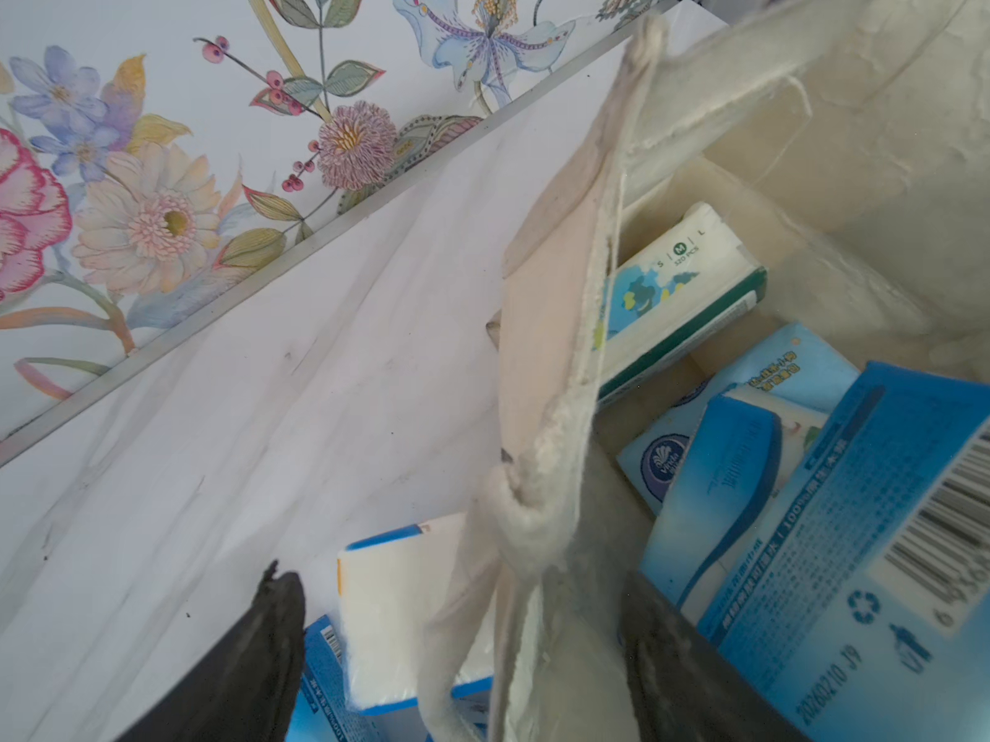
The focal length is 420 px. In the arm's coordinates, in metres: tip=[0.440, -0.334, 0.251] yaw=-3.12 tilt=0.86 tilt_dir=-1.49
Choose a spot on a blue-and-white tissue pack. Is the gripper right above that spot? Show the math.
Blue-and-white tissue pack: pixel (792, 366)
Going straight down, the gripper lands at: (486, 560)
Offset right in the picture ≈ 0.171 m
Offset up in the picture ≈ 0.092 m
Picture right, in the arm's axes = (cos(yaw), sin(yaw)) = (cos(-3.12), sin(-3.12)) = (-1.000, -0.022)
Picture up, in the arm's axes = (-sin(yaw), cos(yaw)) = (0.022, -1.000)
Move = offset right · picture right + offset up · picture up = 0.171 · (-1.000, -0.022) + 0.092 · (0.022, -1.000) = (-0.169, -0.096) m
Goal = tip + move = (0.440, -0.334) + (-0.169, -0.096) = (0.271, -0.430) m
Length of the move = √((-0.169)² + (-0.096)²) = 0.194 m
Lined up (within 0.02 m)? 0.194 ≥ 0.02, so no
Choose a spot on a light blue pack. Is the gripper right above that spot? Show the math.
Light blue pack: pixel (883, 614)
Going straight down, the gripper lands at: (486, 560)
Offset right in the picture ≈ 0.106 m
Offset up in the picture ≈ -0.006 m
Picture right, in the arm's axes = (cos(yaw), sin(yaw)) = (cos(-3.12), sin(-3.12)) = (-1.000, -0.022)
Picture up, in the arm's axes = (-sin(yaw), cos(yaw)) = (0.022, -1.000)
Move = offset right · picture right + offset up · picture up = 0.106 · (-1.000, -0.022) + (-0.006) · (0.022, -1.000) = (-0.106, 0.004) m
Goal = tip + move = (0.440, -0.334) + (-0.106, 0.004) = (0.334, -0.330) m
Length of the move = √((-0.106)² + 0.004²) = 0.106 m
Lined up (within 0.02 m)? 0.106 ≥ 0.02, so no
